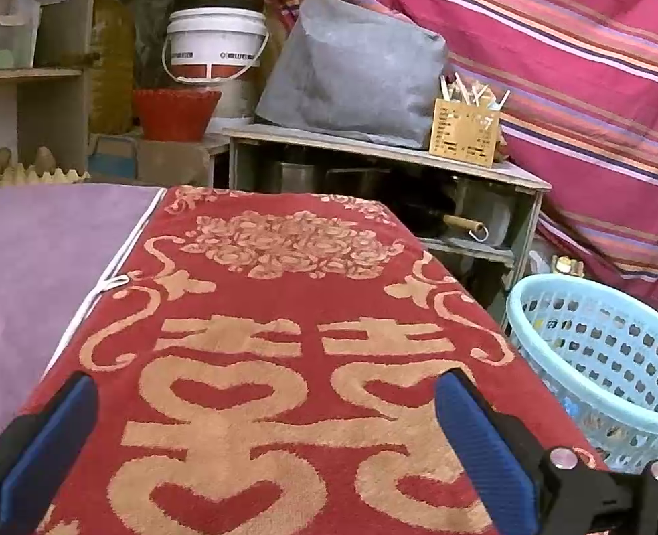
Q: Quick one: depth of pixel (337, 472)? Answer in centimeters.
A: About 18.5 cm.
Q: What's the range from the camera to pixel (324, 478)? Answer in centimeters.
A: Somewhere near 18.1 cm.
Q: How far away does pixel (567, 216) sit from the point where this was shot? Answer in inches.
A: Roughly 46.7 in.
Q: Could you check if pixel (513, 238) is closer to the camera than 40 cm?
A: nope
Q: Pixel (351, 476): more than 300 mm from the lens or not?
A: nope
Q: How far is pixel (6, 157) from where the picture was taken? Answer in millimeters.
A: Its depth is about 767 mm.
